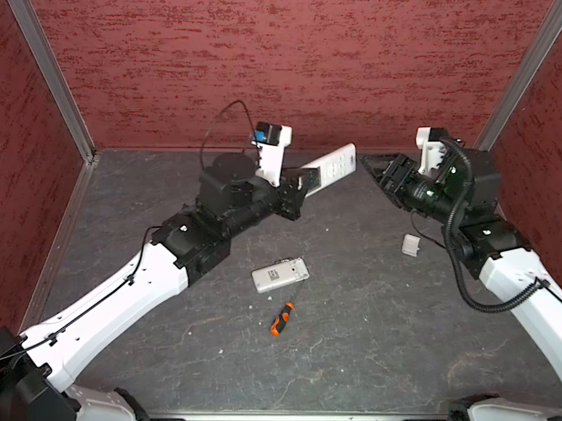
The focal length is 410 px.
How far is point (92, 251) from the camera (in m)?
1.01
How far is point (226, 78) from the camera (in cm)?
107.0
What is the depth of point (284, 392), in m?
0.81
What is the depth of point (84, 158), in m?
1.26
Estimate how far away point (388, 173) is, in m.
0.67
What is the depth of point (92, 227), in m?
1.06
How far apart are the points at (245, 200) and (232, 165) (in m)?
0.05
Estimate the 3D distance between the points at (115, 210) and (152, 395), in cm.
49.0
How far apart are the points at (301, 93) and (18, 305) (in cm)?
85.7
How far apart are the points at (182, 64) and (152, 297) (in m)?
0.71
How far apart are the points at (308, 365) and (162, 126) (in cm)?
76.9
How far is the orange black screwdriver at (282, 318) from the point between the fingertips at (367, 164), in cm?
38.3
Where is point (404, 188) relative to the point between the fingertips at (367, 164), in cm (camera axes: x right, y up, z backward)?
4.0, -4.5, 8.4
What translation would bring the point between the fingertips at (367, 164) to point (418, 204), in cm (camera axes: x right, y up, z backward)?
5.9, -7.1, 9.6
